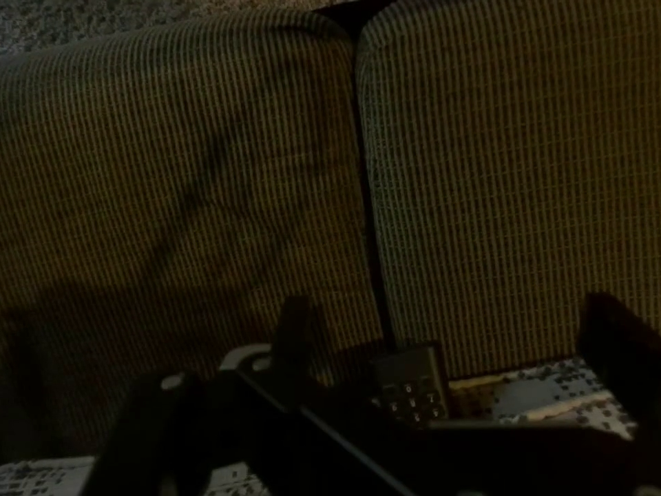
Q: please estimate depth for the sofa seat located at [564, 172]
(in inches)
A: 13.2
Q: Would you say the black remote control located at [410, 379] or the spot at [222, 227] is farther from the camera?
A: spot at [222, 227]
Q: Which has the larger depth value, the spot at [407, 81] or the spot at [63, 375]?
A: spot at [63, 375]
Q: Which is nearer to us in this shot, the spot at [189, 171] or the spot at [591, 53]?
A: spot at [591, 53]
